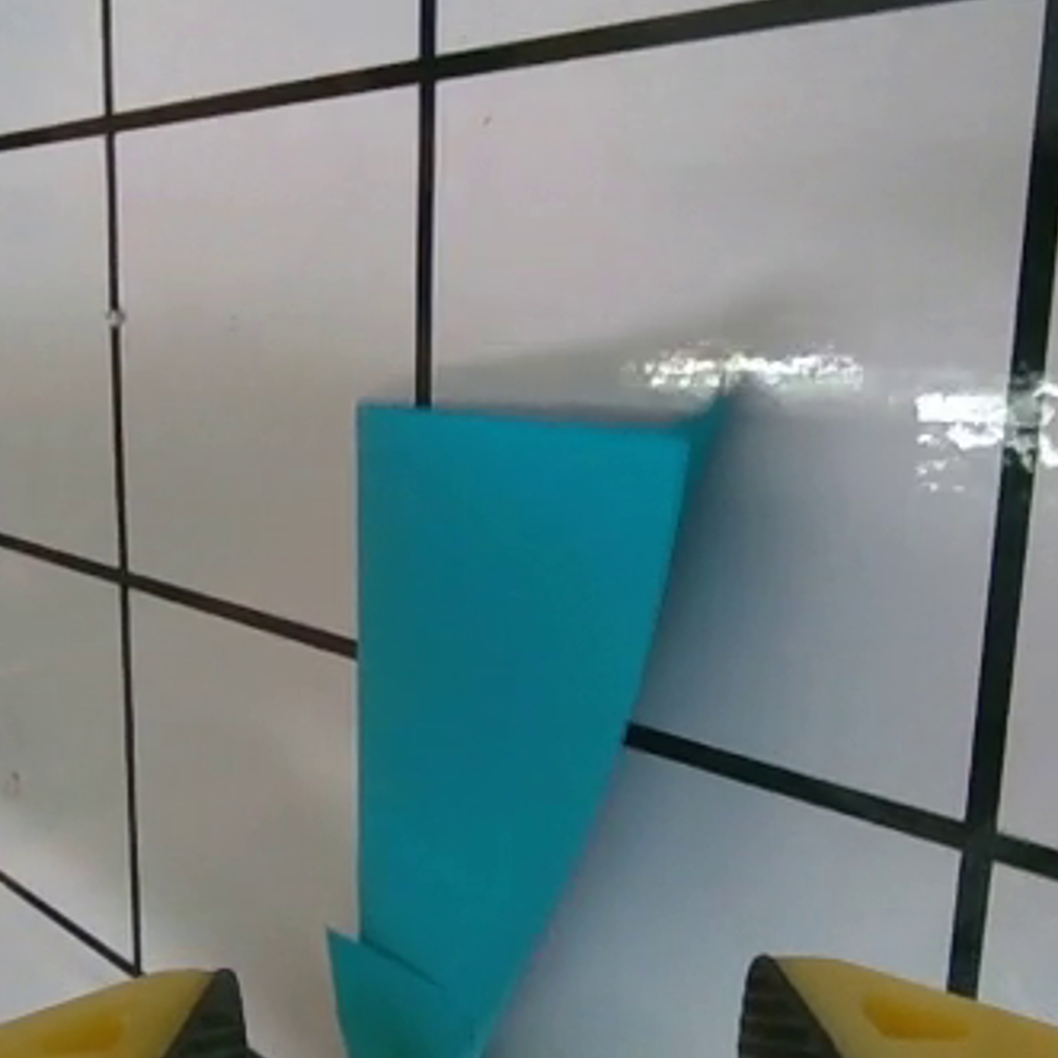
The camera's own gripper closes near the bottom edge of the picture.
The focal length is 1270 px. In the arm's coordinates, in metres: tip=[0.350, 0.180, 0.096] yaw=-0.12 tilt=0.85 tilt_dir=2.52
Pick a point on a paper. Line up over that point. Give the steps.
Paper: pixel (516, 650)
Spot straight below the gripper: (984, 790)
Error right in the picture ≈ -0.075 m
Error up in the picture ≈ 0.010 m
Picture right, in the arm's axes = (cos(yaw), sin(yaw)) = (cos(-0.12), sin(-0.12)) = (0.993, -0.120)
Picture up, in the arm's axes = (-sin(yaw), cos(yaw)) = (0.120, 0.993)
Move = error right · picture right + error up · picture up = -0.075 · (0.993, -0.120) + 0.010 · (0.120, 0.993) = (-0.073, 0.019) m
Goal = tip + move = (0.350, 0.180) + (-0.073, 0.019) = (0.277, 0.199) m
Distance to move = √((-0.073)² + 0.019²) = 0.075 m
Lined up already (within 0.02 m)? 0.075 ≥ 0.02, so no
